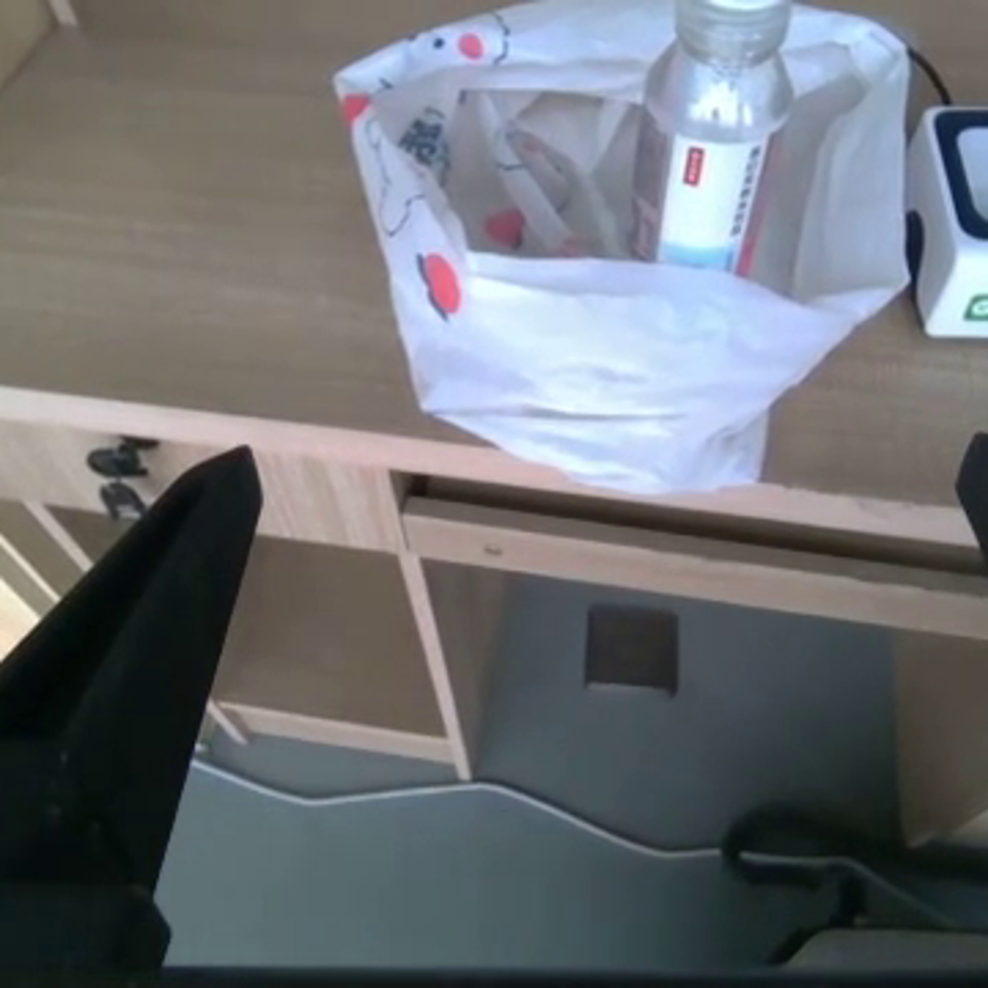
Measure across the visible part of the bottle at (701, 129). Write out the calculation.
Physical span ≈ 5.0 cm
Endpoints: (643, 122), (771, 139)
Apparent span = √((771 − 643)² + (139 − 122)²) = 129 px
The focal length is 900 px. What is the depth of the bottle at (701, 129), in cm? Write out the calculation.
Depth = focal length × physical span / apparent span = 900 × 5.0 / 129 = 34.9 cm
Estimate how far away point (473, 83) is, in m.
0.50
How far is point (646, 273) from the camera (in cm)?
37.0
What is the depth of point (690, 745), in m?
1.11
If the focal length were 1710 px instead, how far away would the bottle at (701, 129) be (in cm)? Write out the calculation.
Depth = focal length × physical span / apparent span = 1710 × 5.0 / 129 = 66.3 cm
